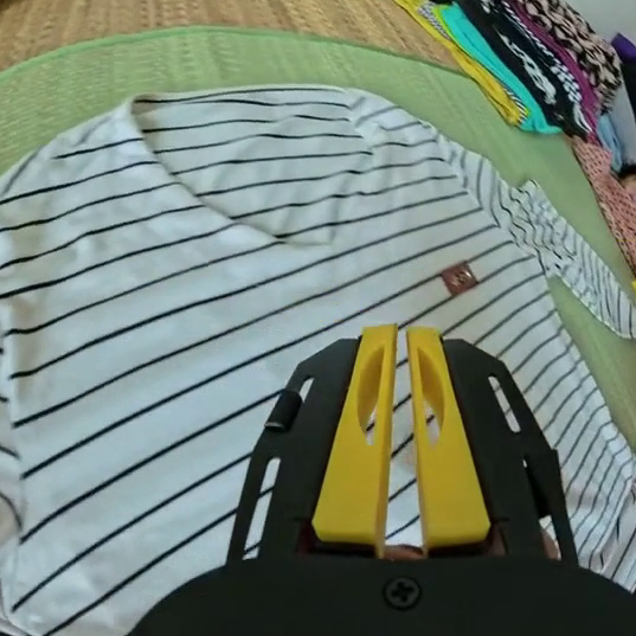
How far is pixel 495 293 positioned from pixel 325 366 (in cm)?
26.8

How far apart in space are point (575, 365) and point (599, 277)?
0.789 feet

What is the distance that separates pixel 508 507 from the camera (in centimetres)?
5.4

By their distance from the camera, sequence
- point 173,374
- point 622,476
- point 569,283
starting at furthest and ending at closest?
1. point 569,283
2. point 622,476
3. point 173,374

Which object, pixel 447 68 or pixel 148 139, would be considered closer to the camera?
pixel 148 139

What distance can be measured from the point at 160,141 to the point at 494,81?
1.911 feet

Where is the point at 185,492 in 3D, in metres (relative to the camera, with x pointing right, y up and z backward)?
(-0.075, -0.089, -0.160)

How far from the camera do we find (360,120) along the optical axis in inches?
11.96

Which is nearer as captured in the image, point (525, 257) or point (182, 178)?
point (182, 178)

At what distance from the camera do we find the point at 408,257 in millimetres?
272

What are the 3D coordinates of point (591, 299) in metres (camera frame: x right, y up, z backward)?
(0.398, 0.036, -0.378)

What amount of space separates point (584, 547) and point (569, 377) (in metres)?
0.193

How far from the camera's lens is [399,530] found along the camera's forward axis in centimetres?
18.4

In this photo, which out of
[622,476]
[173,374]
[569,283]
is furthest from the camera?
[569,283]

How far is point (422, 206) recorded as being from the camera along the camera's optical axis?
299mm

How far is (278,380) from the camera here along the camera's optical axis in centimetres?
20.0

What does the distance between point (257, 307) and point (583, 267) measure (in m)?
0.497

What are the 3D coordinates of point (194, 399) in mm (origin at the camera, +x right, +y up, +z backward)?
(-70, -43, -179)

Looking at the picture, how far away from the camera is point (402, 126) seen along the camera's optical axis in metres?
0.314

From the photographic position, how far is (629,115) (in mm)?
623

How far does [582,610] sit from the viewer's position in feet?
0.094

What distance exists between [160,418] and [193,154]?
182 millimetres
